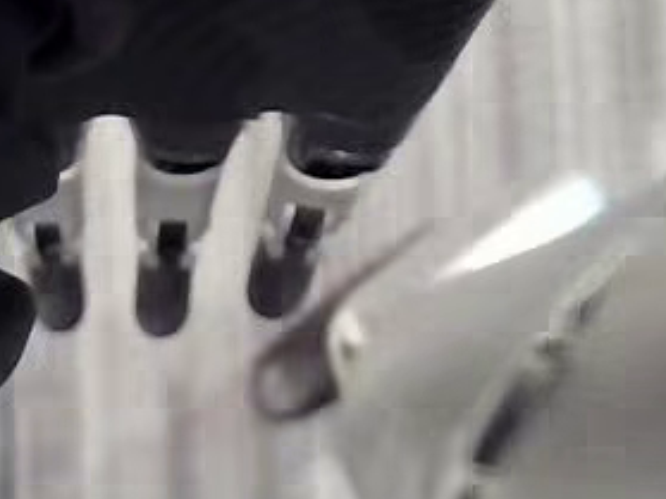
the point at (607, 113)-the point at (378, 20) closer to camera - the point at (378, 20)
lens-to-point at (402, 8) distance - 81 millimetres
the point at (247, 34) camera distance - 80 millimetres
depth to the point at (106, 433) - 570 millimetres
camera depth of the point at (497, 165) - 624 millimetres
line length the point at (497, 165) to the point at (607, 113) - 83 millimetres
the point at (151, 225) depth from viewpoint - 147 millimetres
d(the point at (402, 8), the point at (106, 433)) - 553 millimetres
